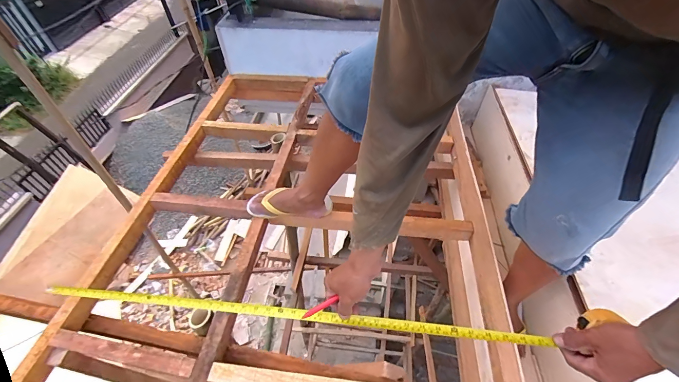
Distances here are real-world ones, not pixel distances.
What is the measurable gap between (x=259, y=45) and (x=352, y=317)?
125.7 cm

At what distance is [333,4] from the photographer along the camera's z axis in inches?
50.60

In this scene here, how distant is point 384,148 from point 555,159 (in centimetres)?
39.8

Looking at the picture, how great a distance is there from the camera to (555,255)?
2.116 ft

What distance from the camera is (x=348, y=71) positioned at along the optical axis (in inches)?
22.14

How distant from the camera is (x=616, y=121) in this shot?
0.444 metres

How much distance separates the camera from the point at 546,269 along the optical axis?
31.42 inches

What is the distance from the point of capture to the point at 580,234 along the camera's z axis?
0.562 meters

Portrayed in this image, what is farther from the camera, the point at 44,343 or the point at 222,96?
the point at 222,96

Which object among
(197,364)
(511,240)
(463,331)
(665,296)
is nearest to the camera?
(463,331)

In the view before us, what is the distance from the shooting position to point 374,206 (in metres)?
0.404

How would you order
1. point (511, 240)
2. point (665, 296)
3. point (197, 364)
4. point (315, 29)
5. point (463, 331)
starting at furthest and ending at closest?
point (315, 29) > point (511, 240) > point (665, 296) > point (197, 364) > point (463, 331)

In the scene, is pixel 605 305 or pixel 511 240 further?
pixel 511 240

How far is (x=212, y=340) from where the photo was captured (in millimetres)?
696

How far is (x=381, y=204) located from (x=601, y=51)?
35.2 centimetres

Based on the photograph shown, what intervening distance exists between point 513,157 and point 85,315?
1.387 m

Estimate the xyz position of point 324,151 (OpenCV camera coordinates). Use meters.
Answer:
(-0.036, -0.092, 0.719)

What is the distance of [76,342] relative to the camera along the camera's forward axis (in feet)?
2.333

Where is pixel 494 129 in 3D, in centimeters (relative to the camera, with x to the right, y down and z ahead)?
(57.4, -22.9, 113.0)

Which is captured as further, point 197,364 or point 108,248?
point 108,248

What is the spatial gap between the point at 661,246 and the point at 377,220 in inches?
38.88

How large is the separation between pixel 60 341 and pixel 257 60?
1211 mm

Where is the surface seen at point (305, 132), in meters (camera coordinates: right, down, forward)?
(-0.131, -0.229, 1.192)
